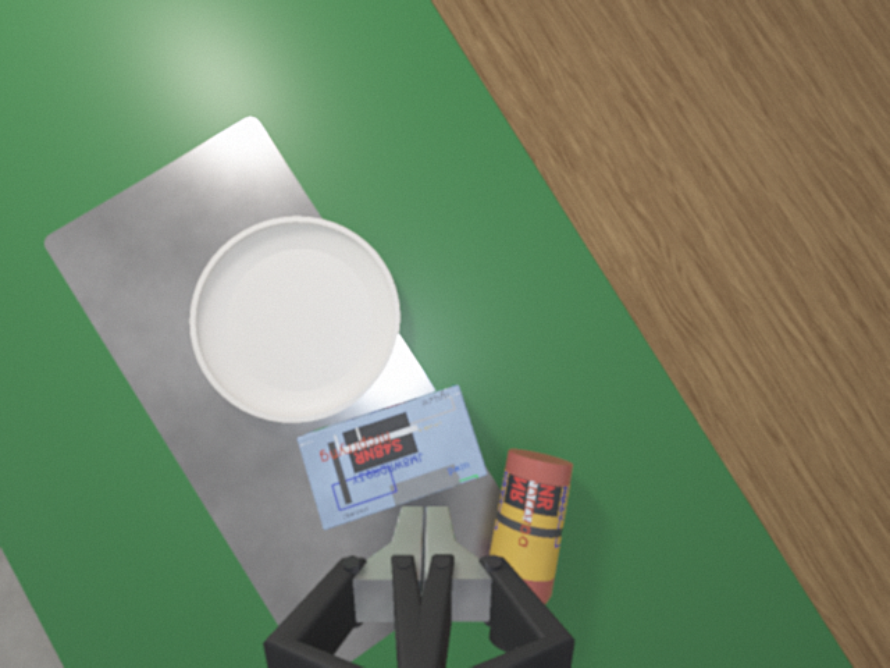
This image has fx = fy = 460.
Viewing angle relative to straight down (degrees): 5
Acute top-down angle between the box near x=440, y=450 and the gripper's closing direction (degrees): 18
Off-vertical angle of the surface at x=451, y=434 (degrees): 90
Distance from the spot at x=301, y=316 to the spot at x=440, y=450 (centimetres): 15.9
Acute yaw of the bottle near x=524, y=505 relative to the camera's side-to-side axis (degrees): 79
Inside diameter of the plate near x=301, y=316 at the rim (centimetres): 15.8
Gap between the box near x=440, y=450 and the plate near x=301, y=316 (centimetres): 0.7
